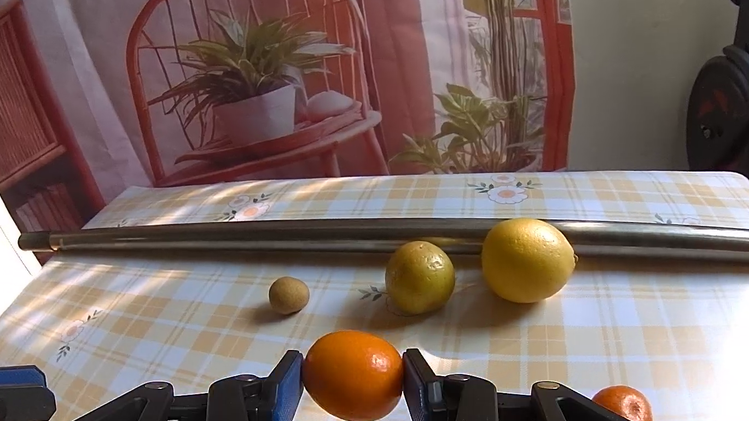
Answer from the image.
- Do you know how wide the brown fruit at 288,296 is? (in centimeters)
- 3.0 centimeters
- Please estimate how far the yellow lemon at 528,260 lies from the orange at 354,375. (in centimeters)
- 15.4 centimeters
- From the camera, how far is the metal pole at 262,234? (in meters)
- 0.350 meters
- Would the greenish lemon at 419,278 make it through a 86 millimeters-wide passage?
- yes
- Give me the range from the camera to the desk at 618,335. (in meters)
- 0.218 meters
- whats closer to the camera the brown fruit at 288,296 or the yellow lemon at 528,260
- the yellow lemon
